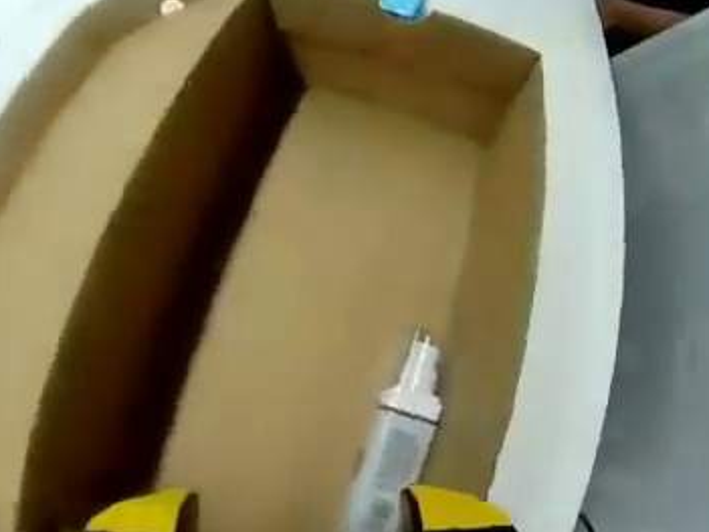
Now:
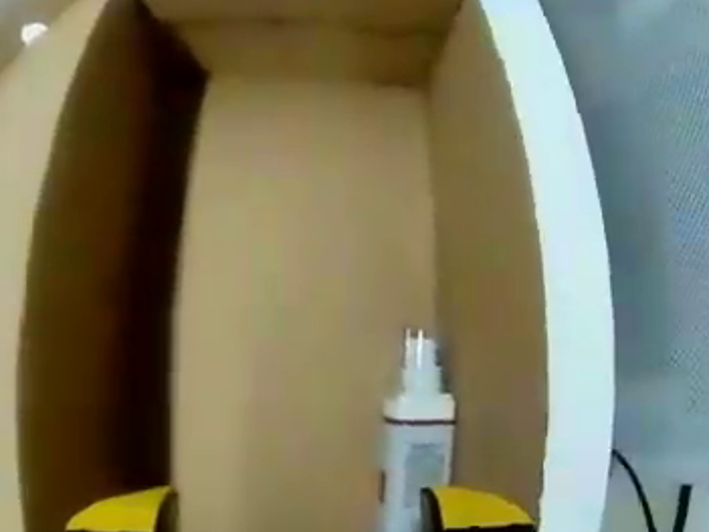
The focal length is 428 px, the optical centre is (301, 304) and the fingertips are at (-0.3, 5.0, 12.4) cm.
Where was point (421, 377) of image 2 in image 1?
[418, 376]
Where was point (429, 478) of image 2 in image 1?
[403, 467]
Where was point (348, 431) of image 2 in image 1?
[343, 409]
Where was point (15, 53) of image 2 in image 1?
[151, 18]
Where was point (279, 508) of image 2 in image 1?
[264, 460]
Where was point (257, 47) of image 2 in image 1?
[353, 73]
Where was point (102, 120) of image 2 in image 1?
[211, 103]
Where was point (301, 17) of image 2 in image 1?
[395, 57]
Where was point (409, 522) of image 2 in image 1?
[372, 501]
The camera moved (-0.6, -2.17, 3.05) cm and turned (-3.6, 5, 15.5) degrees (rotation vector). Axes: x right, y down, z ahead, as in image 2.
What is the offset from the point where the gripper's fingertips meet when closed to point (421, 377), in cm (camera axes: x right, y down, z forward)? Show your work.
Same point in image 1: (418, 376)
Lens distortion: small
Without the rotation = (418, 376) rotated by (3.6, -5, -15.5) degrees = (389, 320)
Shift in y = 320 - 377 = -57 px
Pixels from centre = 320 - 304 = 16 px
Depth = (focal length × move down - pixels from centre × move ahead) / shift = (428 × (-2.17) - 16 × 3.05) / (-57) = (-928.76 - 48.8) / (-57) = -977.56 / (-57) = 17.2 cm
Right of the camera ≈ 5.0 cm
Down from the camera ≈ 3.0 cm
Offset = (right, down, depth) - fingertips = (5.0, 3.0, 17.2) - (-0.3, 5.0, 12.4) = (5.3, -2.0, 4.8) cm
Between the fingers? no
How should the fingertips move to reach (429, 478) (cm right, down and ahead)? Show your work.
Same point in image 1: (403, 467)
Lens distortion: too large to triangulate
Depth ≈ 15.9 cm
Right of the camera ≈ 5.2 cm
Down from the camera ≈ 7.1 cm
Offset = (right, down, depth) - fingertips = (5.2, 7.1, 15.9) - (-0.3, 5.0, 12.4) = (5.5, 2.1, 3.5) cm
Between the fingers? no
